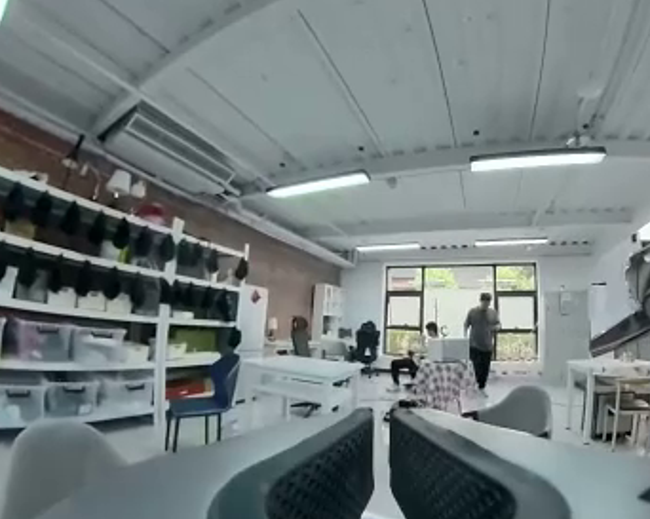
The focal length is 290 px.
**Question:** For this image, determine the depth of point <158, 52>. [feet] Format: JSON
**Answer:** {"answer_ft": 6.1}

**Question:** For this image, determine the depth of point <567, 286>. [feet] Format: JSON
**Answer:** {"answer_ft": 12.9}

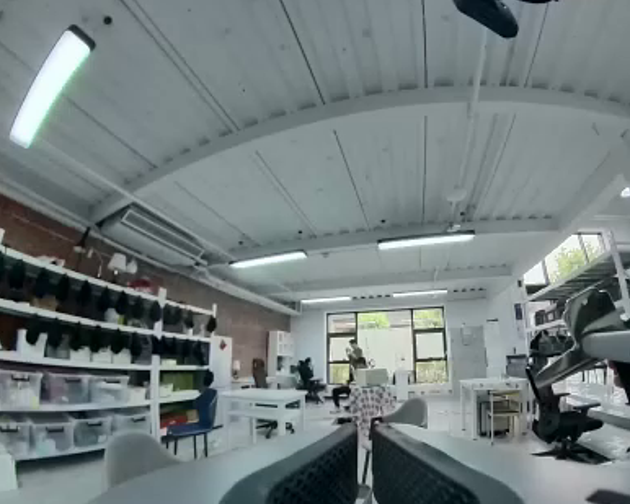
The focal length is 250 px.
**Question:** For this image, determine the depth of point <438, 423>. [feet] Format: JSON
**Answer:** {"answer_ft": 10.0}

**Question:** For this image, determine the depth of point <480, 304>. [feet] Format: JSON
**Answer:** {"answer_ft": 16.0}

